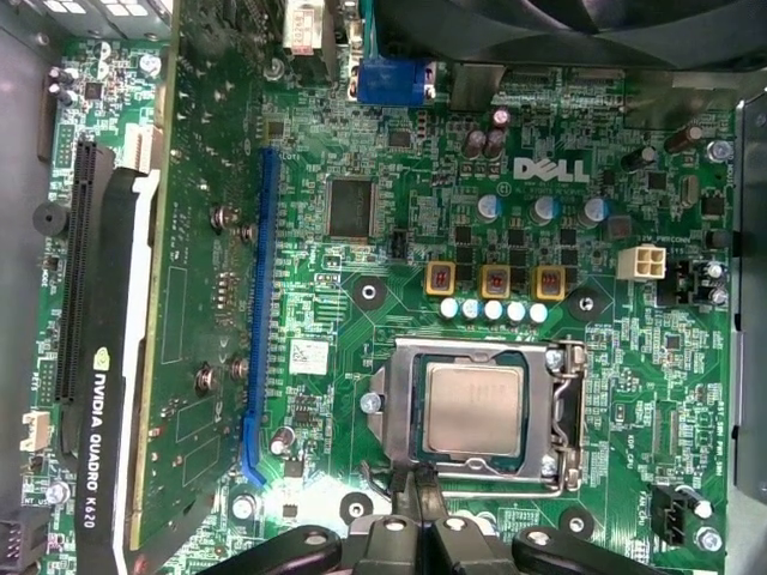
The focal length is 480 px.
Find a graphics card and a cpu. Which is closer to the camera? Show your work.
Graphics card: at (103, 358), depth ~ 9.6 cm
Cpu: at (473, 410), depth ~ 15.8 cm
Comparison: 9.6 < 15.8
Closer: graphics card
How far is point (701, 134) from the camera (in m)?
0.15
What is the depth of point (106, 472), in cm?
9.5
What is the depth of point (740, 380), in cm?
16.6
